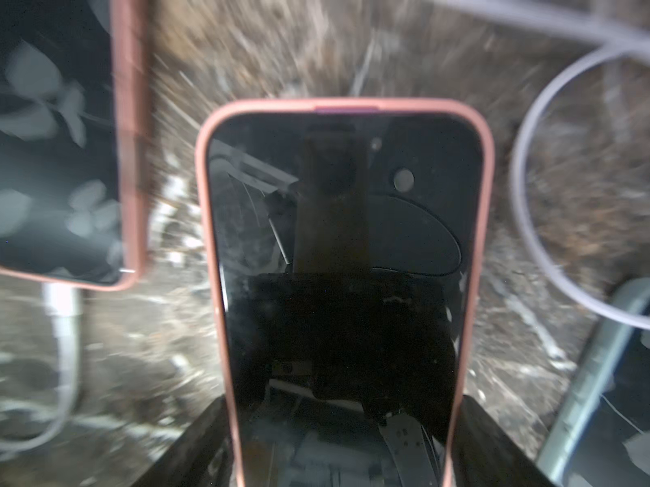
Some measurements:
how far away is the surface at column 594, row 33 from the camera in this shot
A rough figure will do. About 10 cm
The surface at column 491, row 299 is it farther from camera than the surface at column 93, row 409? No
What's the distance to the surface at column 563, row 227 from the camera position? A rough figure will do. About 11 cm
